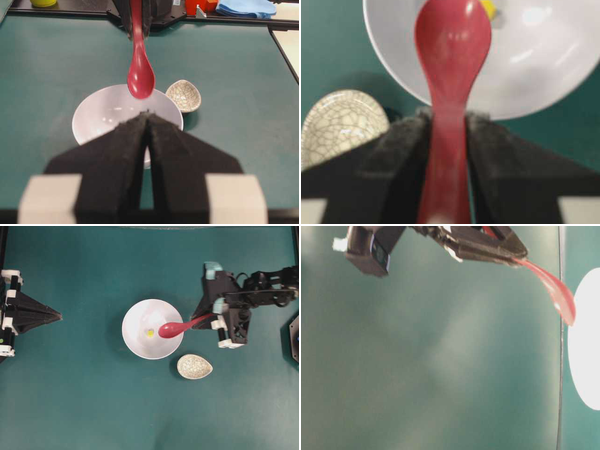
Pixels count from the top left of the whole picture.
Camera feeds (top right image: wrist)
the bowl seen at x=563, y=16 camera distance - 29cm
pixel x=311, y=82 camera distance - 33cm
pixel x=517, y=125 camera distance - 31cm
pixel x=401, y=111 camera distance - 32cm
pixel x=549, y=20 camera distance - 30cm
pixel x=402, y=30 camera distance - 28cm
